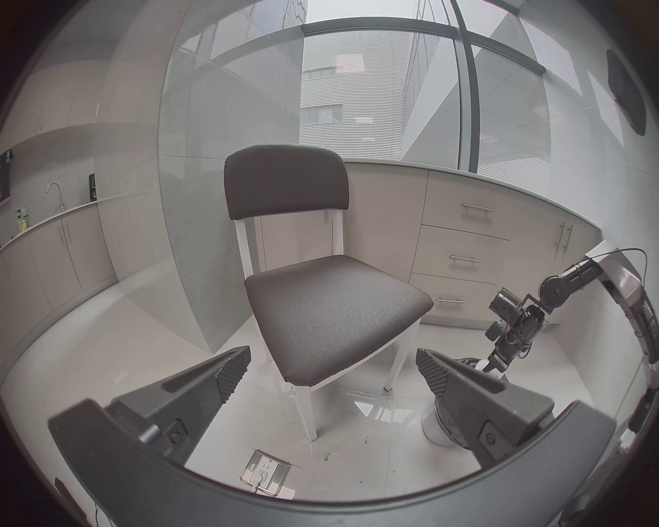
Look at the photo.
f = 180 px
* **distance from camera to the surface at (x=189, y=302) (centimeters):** 53.9
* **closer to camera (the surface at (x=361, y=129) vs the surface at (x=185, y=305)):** surface at (x=185, y=305)
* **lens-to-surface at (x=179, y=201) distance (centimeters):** 44.9
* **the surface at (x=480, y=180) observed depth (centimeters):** 53.4
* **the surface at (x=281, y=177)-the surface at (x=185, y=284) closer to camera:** surface at (x=281, y=177)
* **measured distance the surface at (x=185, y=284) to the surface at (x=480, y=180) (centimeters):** 117.6
